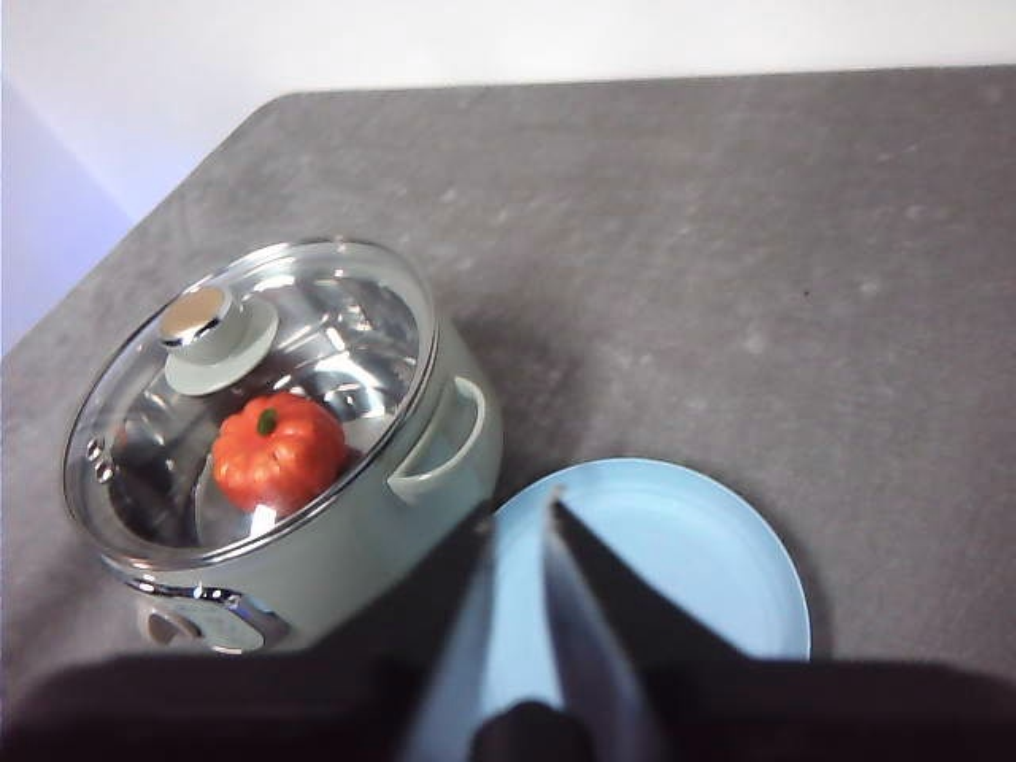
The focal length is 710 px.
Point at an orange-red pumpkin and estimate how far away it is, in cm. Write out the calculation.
Pixel: (277, 450)
Edge pixels: (223, 494), (330, 412)
Apparent size = √((330 − 223)² + (494 − 412)²) = 135 px
True size ≈ 7.9 cm
Distance from the camera = focal length × true size ÷ apparent size = 710 × 7.9 ÷ 135 = 41.5 cm
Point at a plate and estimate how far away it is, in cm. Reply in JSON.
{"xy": [683, 556], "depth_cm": 41.9}
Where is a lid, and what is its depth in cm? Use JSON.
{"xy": [343, 318], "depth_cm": 50.5}
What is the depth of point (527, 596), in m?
0.43
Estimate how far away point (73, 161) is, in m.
1.40
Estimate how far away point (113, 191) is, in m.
1.47
